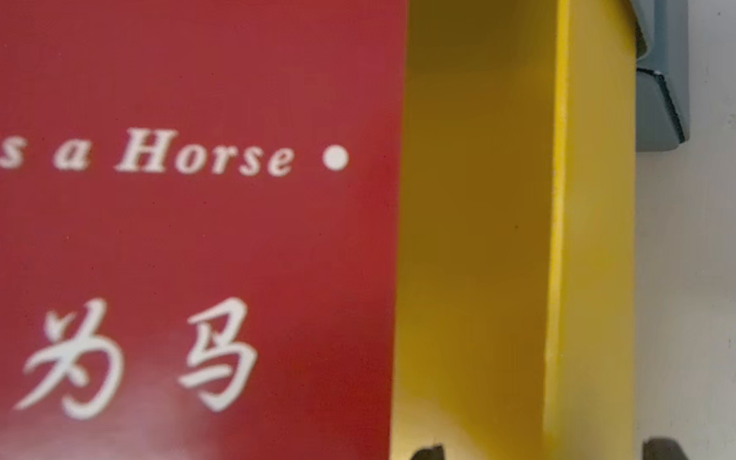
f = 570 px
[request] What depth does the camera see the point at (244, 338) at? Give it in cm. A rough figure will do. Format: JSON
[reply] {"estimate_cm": 10}
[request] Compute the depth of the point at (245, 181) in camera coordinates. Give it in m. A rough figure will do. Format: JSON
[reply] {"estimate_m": 0.10}
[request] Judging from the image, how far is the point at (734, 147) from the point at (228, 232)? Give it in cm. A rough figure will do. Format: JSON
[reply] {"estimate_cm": 18}
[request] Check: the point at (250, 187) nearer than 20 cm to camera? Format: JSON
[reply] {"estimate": true}
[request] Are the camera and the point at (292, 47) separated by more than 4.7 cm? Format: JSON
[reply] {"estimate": true}
